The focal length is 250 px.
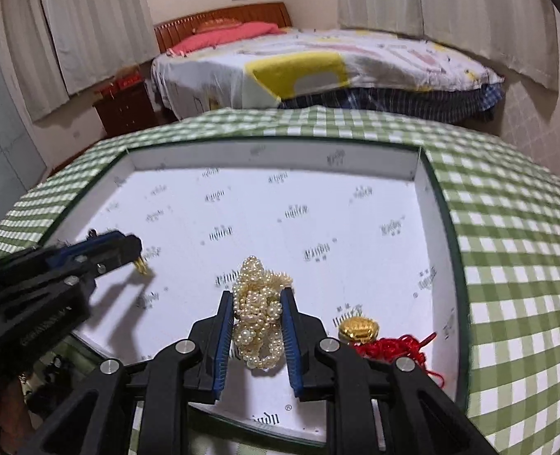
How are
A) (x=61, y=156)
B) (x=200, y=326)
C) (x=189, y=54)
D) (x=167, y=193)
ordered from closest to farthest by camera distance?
(x=200, y=326) < (x=167, y=193) < (x=189, y=54) < (x=61, y=156)

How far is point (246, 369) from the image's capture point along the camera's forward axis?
0.113m

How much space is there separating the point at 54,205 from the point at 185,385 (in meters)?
0.393

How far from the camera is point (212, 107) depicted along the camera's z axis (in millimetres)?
601

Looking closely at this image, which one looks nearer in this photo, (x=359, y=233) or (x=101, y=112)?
(x=359, y=233)

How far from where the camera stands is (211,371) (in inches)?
2.63

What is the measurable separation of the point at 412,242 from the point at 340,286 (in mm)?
62

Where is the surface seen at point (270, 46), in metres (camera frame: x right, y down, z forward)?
(-0.013, -0.529, 0.599)

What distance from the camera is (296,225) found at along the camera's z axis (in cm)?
18.0

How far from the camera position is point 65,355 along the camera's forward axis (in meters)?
0.114

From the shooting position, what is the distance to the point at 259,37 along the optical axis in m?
1.572

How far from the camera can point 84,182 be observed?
297 millimetres

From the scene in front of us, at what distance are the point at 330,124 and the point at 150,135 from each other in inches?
11.33

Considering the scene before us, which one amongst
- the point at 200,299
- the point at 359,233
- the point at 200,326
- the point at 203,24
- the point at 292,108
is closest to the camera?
the point at 200,326

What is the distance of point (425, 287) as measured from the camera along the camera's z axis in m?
0.132

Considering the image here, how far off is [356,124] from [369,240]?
9.78 inches

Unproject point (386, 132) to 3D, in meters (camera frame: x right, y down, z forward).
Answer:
(0.152, -0.134, 0.317)

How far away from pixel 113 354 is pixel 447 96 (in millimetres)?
1017

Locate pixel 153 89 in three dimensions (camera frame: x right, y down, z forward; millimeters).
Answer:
(-1107, -1279, 1825)

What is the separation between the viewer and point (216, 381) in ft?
0.211

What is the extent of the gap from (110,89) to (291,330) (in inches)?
86.95

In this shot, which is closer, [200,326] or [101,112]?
[200,326]
